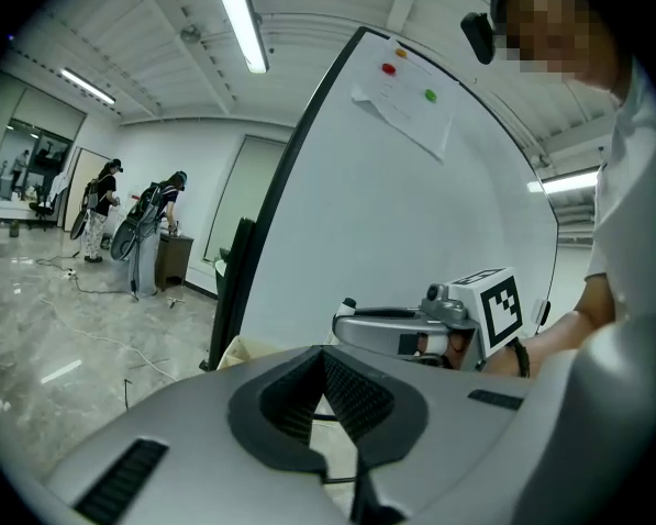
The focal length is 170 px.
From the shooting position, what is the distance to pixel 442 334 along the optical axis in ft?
0.428

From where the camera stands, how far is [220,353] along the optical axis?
21.0 centimetres

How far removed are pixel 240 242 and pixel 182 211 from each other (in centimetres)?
291.6

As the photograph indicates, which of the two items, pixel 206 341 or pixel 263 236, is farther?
pixel 206 341

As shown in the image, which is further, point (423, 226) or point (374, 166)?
point (423, 226)

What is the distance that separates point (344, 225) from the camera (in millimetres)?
236

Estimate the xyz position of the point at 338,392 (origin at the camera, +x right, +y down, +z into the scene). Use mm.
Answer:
(7, 73, 78)

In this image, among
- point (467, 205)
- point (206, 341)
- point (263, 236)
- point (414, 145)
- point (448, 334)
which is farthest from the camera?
point (206, 341)

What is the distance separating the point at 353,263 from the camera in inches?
9.59

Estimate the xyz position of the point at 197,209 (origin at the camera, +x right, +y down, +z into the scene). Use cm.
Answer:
(-197.6, -82.6, 205.3)

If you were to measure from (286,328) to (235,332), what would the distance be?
3.12 inches

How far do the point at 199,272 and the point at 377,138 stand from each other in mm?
2785

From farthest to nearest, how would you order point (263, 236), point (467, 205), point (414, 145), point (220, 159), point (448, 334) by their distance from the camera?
point (220, 159) > point (467, 205) > point (414, 145) > point (263, 236) > point (448, 334)

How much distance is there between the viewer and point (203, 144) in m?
1.959

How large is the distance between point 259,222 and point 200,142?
327.0cm

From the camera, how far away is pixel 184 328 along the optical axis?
130.3 cm

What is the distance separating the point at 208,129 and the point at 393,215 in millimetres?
3446

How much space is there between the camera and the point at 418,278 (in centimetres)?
26.5

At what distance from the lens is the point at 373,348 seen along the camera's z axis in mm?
146

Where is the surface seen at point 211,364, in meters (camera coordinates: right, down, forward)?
(-0.191, 0.168, 0.211)

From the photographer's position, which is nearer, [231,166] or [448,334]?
[448,334]

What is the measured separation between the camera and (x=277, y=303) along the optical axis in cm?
23.2

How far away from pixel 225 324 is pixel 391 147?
0.380 meters
